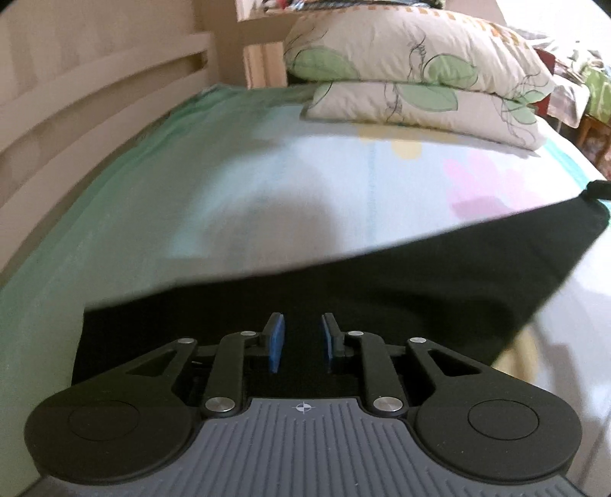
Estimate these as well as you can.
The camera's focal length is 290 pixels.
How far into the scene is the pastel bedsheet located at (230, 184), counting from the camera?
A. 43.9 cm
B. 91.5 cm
A
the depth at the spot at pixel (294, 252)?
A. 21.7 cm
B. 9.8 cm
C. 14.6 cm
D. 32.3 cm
D
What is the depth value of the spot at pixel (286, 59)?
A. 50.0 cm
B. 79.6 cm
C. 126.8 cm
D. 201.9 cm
A
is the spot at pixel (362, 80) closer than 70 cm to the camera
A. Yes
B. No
A
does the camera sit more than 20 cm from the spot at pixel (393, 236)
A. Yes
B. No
A
